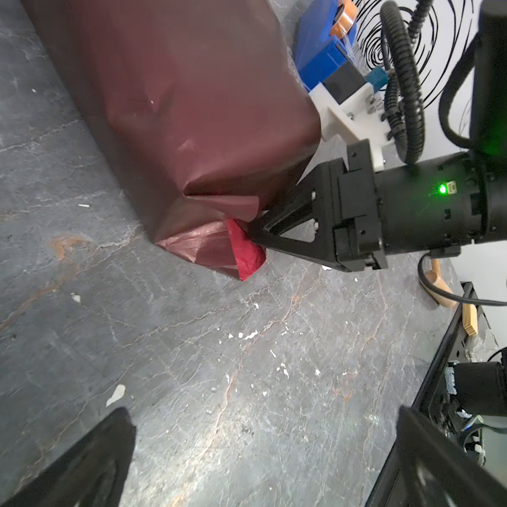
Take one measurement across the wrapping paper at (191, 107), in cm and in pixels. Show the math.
Actual size ≈ 13.9 cm
Edges: (105, 155), (287, 55)
Size in pixels = √((287 - 105)² + (155 - 55)²) = 208 px
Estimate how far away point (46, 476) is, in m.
0.065
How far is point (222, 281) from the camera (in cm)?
21.9
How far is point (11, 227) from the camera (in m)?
0.146
